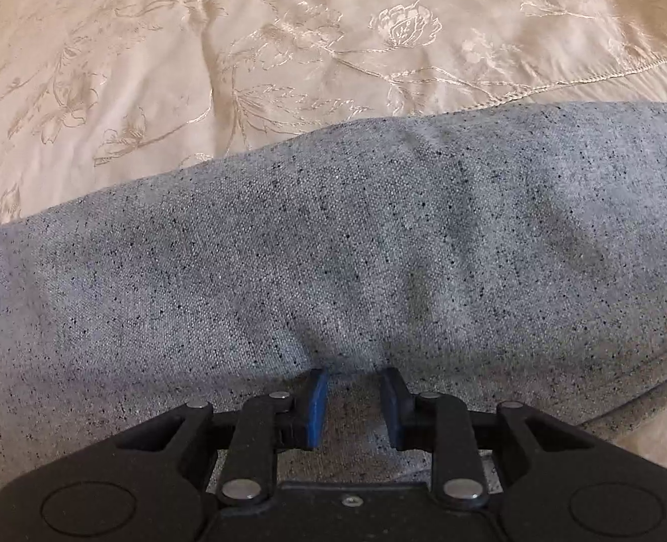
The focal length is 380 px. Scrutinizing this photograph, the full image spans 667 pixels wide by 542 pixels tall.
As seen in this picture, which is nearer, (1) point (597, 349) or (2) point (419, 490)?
(2) point (419, 490)

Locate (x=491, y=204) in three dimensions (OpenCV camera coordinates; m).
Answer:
(0.068, -0.030, 0.152)

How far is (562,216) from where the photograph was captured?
0.148 meters

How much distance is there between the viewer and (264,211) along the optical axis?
15.2 cm

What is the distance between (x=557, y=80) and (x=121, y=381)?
310mm

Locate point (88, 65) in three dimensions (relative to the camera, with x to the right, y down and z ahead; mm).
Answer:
(-224, -189, 250)

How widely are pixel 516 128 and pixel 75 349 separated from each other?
0.237m

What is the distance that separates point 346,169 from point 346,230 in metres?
0.028

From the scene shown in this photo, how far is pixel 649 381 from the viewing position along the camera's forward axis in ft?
0.410

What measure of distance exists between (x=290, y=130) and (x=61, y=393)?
0.186 metres

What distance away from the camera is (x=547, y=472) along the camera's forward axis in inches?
2.22

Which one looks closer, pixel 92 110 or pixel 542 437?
pixel 542 437

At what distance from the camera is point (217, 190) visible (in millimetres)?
157

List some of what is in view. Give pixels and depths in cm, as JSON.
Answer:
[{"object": "pants", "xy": [351, 265], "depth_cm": 15.2}, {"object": "bed cover", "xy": [300, 54], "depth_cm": 22.2}]

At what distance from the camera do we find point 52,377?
14.7cm

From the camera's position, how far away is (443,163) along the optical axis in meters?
0.156

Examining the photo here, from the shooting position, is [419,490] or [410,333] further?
[410,333]

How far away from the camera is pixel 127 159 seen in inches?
8.17
